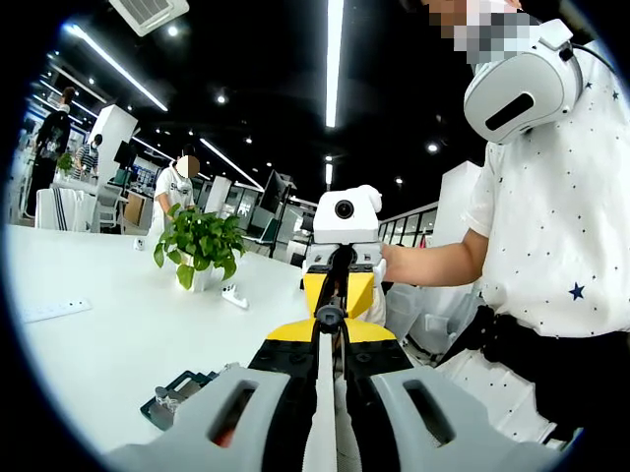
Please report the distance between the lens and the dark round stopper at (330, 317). It's about 12.2 centimeters away.
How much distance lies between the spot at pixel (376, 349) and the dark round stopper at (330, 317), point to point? I'd say 5.0 centimeters.
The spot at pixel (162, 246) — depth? Its depth is about 53.7 centimeters.
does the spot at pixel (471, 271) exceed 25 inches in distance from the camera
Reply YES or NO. NO
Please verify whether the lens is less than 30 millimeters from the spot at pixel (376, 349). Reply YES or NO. NO
